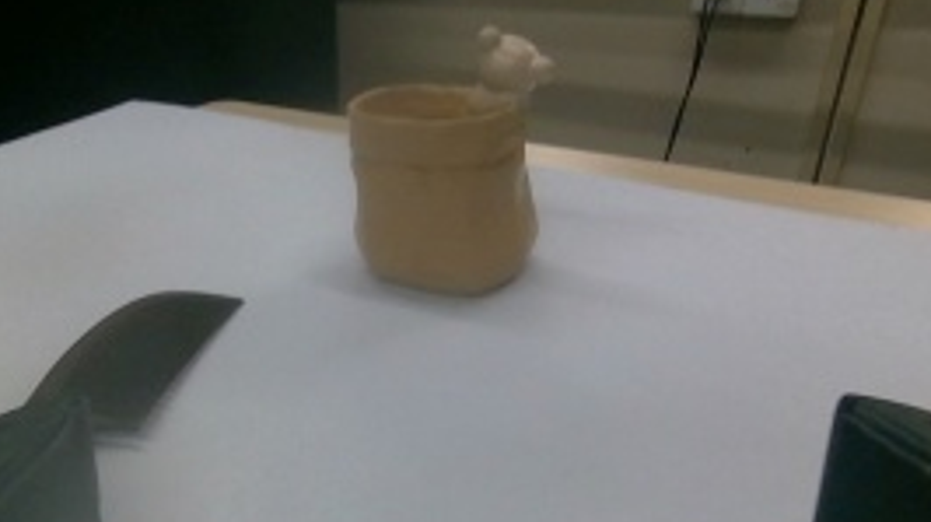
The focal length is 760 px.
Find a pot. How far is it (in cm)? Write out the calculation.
Pixel: (442, 190)
Endpoints: (351, 150), (525, 165)
Span in the image = √((525 − 351)² + (165 − 150)²) = 175 px
Actual span ≈ 7.6 cm
Depth = focal length × actual span / span in the image = 760 × 7.6 / 175 = 33.0 cm
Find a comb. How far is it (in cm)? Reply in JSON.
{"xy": [138, 355], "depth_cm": 30.8}
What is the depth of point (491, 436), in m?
0.260
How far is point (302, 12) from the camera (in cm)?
150.4
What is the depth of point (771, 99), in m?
1.363
